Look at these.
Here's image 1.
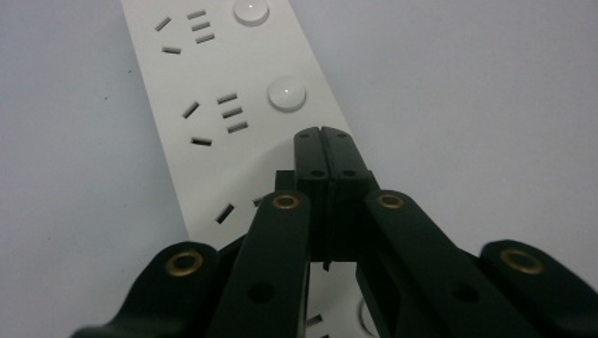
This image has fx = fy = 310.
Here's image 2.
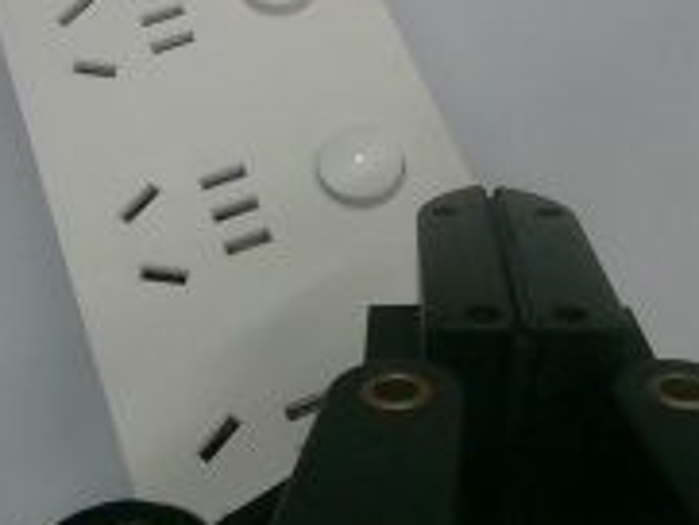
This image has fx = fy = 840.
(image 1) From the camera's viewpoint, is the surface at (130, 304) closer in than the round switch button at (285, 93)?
yes
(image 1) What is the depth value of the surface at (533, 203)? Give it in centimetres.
13.9
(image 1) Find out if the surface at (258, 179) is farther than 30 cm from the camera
no
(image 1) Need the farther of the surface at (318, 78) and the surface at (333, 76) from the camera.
surface at (333, 76)
